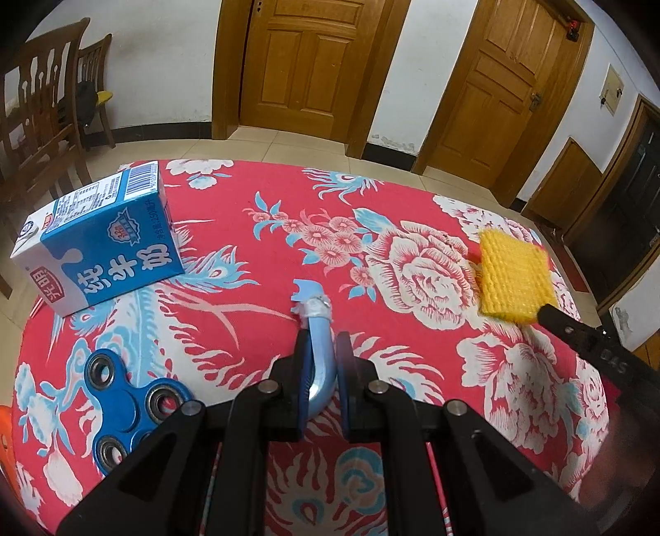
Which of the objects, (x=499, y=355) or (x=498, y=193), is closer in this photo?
(x=499, y=355)

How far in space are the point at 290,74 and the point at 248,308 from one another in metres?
1.719

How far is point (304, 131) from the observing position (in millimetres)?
1563

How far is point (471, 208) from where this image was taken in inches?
10.76

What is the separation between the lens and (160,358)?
0.108 m

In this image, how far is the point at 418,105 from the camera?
1189 mm

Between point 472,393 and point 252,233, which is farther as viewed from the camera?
point 252,233

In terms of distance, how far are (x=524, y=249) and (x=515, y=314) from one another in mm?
71

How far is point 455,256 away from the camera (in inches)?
8.16

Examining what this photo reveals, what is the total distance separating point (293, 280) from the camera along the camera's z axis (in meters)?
0.157

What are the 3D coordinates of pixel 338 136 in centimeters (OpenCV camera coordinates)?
(7.7, -93.6, 156.6)

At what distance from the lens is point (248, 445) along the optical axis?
4.9 centimetres

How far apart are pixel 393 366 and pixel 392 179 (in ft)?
4.855

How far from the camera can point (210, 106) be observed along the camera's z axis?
1192mm

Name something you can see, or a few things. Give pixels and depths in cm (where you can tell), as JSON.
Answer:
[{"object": "blue fidget spinner", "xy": [123, 408]}, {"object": "light blue wrapper", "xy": [318, 330], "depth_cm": 11.5}, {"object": "red flowered tablecloth", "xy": [255, 206], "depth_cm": 19.5}]

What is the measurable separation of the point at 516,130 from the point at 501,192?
0.561 meters

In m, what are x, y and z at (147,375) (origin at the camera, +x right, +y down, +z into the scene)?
(-0.094, 0.054, 0.100)

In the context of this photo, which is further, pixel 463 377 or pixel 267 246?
pixel 267 246
